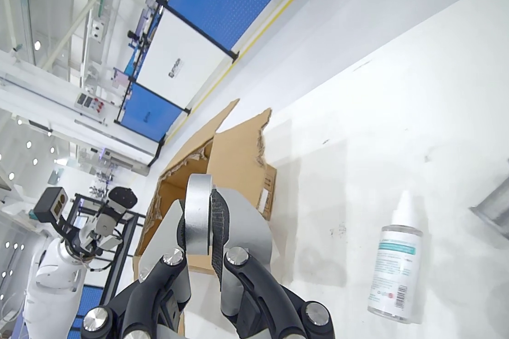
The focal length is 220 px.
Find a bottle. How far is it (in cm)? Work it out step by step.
Location: (394, 284)
Edges: (377, 252), (420, 259)
Span in the image = √((420 - 377)² + (259 - 252)²) = 44 px
True span ≈ 4.2 cm
Depth = focal length × true span / span in the image = 220 × 4.2 / 44 = 21.0 cm
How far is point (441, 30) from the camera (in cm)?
26.2
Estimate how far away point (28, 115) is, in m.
3.406
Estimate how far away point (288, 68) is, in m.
1.795
